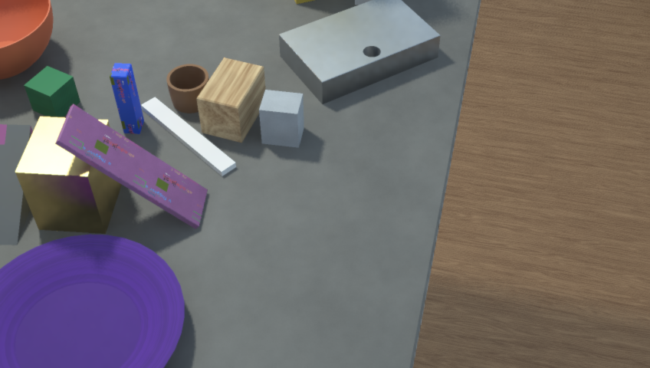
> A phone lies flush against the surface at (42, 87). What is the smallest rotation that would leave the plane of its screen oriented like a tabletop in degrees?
0
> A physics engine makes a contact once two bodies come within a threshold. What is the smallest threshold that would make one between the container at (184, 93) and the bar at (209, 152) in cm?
0.7
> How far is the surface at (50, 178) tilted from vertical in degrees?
1
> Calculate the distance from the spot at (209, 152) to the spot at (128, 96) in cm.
9.2
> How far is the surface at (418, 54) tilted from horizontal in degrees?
90
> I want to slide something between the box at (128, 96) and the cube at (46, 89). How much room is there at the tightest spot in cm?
6.0
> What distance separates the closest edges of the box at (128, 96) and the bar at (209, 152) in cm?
0.8
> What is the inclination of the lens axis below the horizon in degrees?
48
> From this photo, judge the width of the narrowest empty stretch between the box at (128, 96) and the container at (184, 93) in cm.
3.2
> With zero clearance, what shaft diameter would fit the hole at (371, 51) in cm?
1.8
